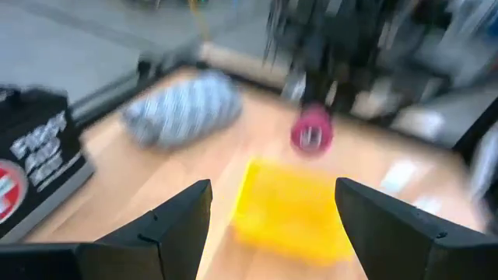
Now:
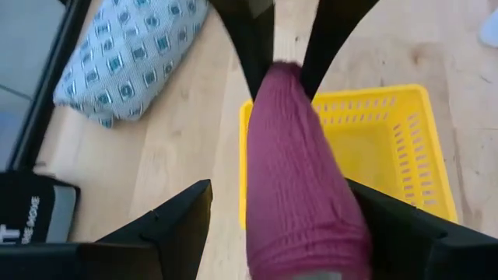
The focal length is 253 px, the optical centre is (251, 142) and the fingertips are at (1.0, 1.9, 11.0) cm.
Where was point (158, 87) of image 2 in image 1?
[191, 138]
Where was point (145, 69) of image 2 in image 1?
[192, 122]
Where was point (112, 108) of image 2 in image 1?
[161, 132]
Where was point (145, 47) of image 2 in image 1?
[199, 109]
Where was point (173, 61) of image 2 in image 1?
[206, 130]
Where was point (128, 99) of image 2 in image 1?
[174, 132]
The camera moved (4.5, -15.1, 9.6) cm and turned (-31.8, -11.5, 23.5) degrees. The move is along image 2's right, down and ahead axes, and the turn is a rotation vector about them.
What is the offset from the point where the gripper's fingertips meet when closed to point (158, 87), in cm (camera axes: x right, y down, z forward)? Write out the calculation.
Match in image 1: (191, 138)
Lens distortion: small
With the camera's turn undone = (191, 138) rotated by (31.8, 11.5, -23.5) degrees = (210, 5)
Parallax in y = 5 - 87 = -82 px
Pixels from centre = 5 - 142 = -137 px
Depth = (focal length × move down - pixels from centre × move ahead) / parallax = (253 × (-15.1) - (-137) × 9.6) / (-82) = (-3820.3 - (-1315.2)) / (-82) = -2505.1 / (-82) = 30.5 cm
Right of the camera = (x - centre x) × depth / focal length = (158 - 251) × 30.5 / 253 = -11.2 cm
Down from the camera = (y - centre y) × depth / focal length = (87 - 142) × 30.5 / 253 = -6.6 cm
Offset = (right, down, depth) - fingertips = (-11.2, -6.6, 30.5) - (1.0, 1.9, 11.0) = (-12.2, -8.5, 19.5) cm
If I closed now, would that point be between the fingertips? no
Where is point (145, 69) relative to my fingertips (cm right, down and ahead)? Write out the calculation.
Match in image 1: (192, 122)
Lens distortion: small
With the camera's turn undone = (192, 122) rotated by (31.8, 11.5, -23.5) degrees = (202, -14)
Parallax in y = -14 - 69 = -83 px
Pixels from centre = -14 - 142 = -156 px
Depth = (focal length × move down - pixels from centre × move ahead) / parallax = (253 × (-15.1) - (-156) × 9.6) / (-83) = (-3820.3 - (-1497.6)) / (-83) = -2322.7 / (-83) = 28.0 cm
Right of the camera = (x - centre x) × depth / focal length = (145 - 251) × 28.0 / 253 = -11.7 cm
Down from the camera = (y - centre y) × depth / focal length = (69 - 142) × 28.0 / 253 = -8.1 cm
Offset = (right, down, depth) - fingertips = (-11.7, -8.1, 28.0) - (1.0, 1.9, 11.0) = (-12.7, -10.0, 17.0) cm
If I closed now, would that point be between the fingertips? no
